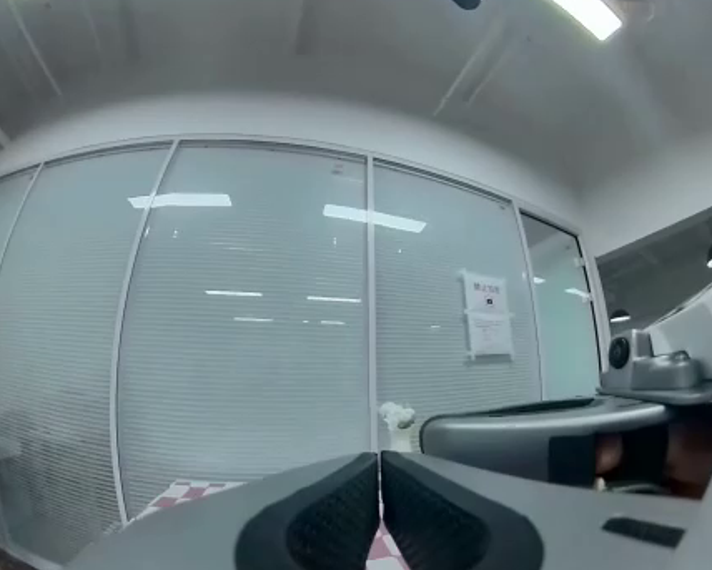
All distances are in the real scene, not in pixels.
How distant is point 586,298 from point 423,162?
68.55 inches

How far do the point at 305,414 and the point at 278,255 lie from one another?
0.69m

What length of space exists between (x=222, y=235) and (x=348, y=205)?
0.62 meters

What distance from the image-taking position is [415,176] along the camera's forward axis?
1.47 meters

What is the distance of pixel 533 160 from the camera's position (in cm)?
191.1

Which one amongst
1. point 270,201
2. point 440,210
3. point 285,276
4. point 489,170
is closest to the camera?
point 285,276

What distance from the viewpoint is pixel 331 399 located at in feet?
3.08

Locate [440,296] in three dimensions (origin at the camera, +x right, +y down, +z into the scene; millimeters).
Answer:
(423, 53, 1219)

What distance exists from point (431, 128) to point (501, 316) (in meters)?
1.40

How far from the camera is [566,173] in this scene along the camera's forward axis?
204.7cm

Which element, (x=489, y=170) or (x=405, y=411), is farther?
(x=489, y=170)

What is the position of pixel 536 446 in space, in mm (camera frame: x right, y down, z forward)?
(69, 60, 69)

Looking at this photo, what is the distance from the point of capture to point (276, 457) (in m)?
0.81

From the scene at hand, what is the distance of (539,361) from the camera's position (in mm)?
1235

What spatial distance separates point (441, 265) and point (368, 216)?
0.46 m

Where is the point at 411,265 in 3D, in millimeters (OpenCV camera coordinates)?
(278, -103, 1242)

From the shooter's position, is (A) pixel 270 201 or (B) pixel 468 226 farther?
(B) pixel 468 226

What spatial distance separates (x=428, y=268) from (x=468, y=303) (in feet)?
0.93

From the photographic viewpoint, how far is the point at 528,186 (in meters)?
1.75

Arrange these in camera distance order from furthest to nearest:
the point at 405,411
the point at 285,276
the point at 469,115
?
1. the point at 469,115
2. the point at 285,276
3. the point at 405,411

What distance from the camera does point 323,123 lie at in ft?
4.72

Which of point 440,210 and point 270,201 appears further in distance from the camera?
point 440,210

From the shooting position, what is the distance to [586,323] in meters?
1.54
